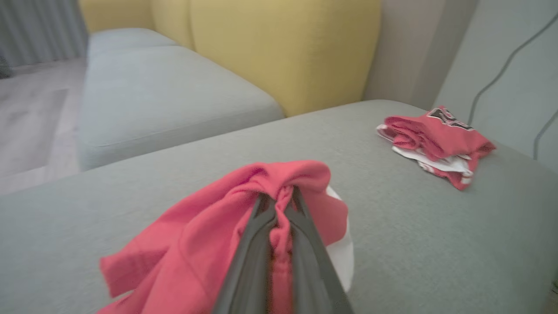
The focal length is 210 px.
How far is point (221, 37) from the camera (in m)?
1.000
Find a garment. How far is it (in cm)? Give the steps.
Location: (433, 135)
Edge pixels: (401, 116), (475, 168)
Span in the image = sqrt((475 - 401)^2 + (168 - 116)^2) = 90 px
Physical span: about 16.0 cm
Depth = focal length * physical span / span in the image = 210 * 16.0 / 90 = 37.3 cm
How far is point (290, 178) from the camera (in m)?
0.101
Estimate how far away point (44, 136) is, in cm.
109.4
